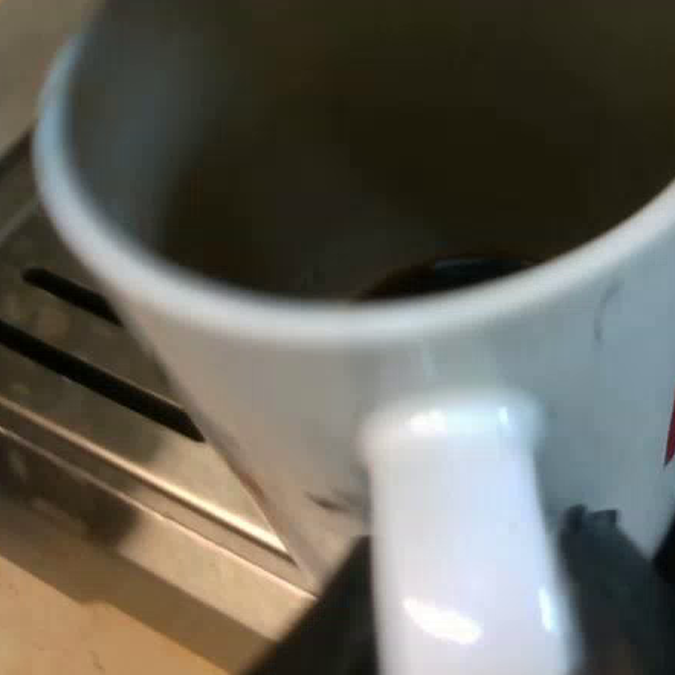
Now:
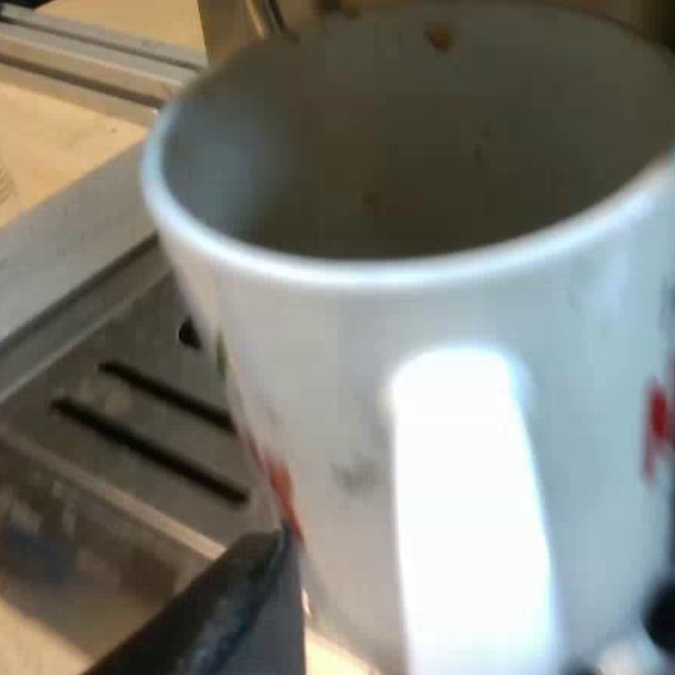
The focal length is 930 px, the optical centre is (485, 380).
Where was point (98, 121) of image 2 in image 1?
out of view
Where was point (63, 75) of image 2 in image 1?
out of view
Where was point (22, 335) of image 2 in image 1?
out of view
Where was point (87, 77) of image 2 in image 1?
out of view
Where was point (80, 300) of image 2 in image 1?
out of view
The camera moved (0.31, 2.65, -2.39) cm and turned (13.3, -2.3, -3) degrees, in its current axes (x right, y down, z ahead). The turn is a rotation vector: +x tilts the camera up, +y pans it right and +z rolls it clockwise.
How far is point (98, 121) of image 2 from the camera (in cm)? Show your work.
Same point in image 1: out of view, so can't triangulate
Depth ≈ 47.1 cm
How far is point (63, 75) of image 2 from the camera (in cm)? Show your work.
Same point in image 1: out of view, so can't triangulate
Depth ≈ 50.4 cm
